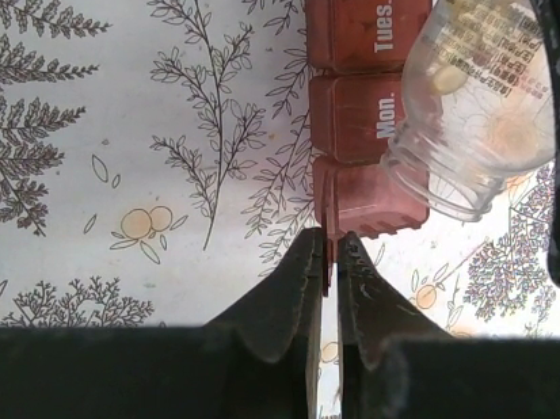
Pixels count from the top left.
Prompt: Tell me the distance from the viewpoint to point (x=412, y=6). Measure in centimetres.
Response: roughly 16.0 centimeters

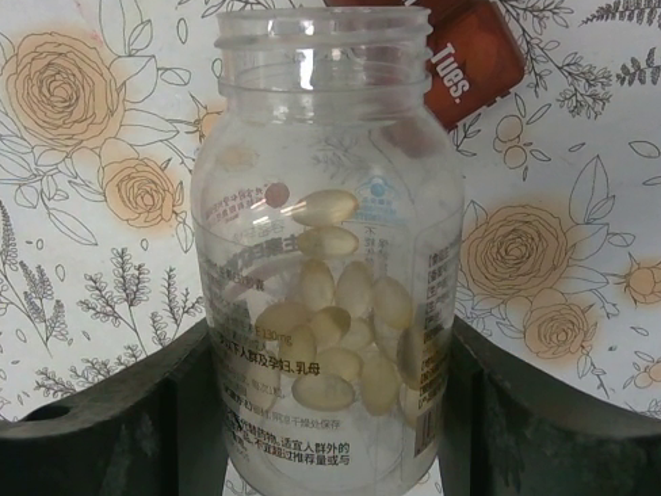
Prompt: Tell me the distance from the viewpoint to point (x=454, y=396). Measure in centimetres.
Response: roughly 10.9 centimeters

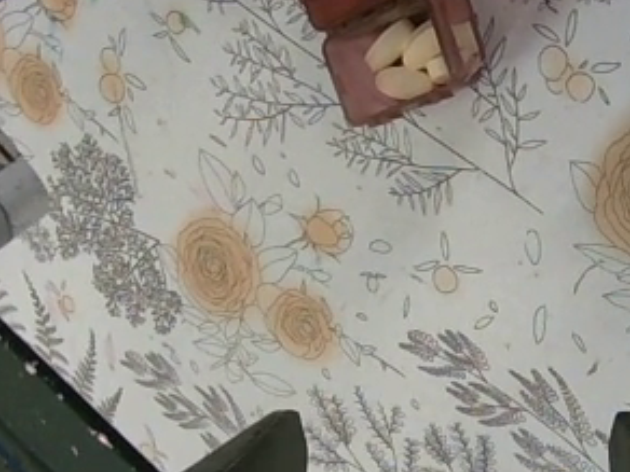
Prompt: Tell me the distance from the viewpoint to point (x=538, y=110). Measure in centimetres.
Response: roughly 24.4 centimeters

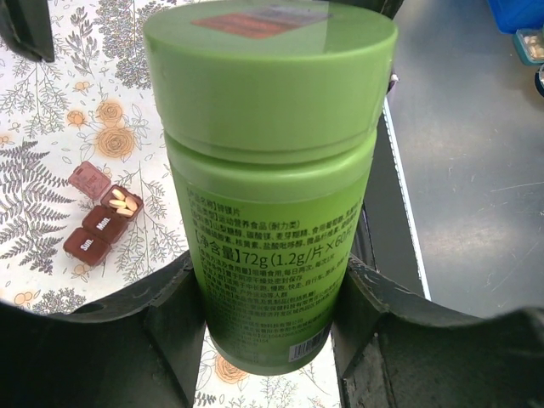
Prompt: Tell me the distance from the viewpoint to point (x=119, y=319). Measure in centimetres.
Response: roughly 6.2 centimeters

